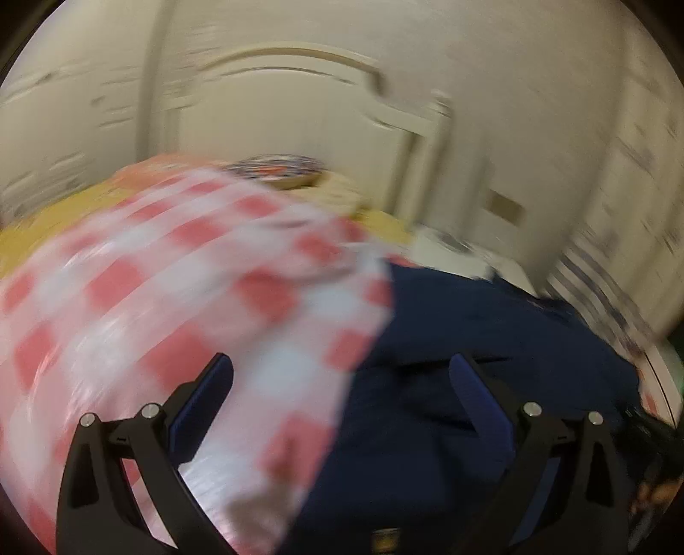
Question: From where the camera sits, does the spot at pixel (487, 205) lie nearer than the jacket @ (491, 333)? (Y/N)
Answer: N

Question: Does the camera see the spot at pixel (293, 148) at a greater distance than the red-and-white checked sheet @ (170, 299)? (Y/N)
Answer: Y

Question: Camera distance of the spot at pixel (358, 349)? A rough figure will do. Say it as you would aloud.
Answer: ten inches

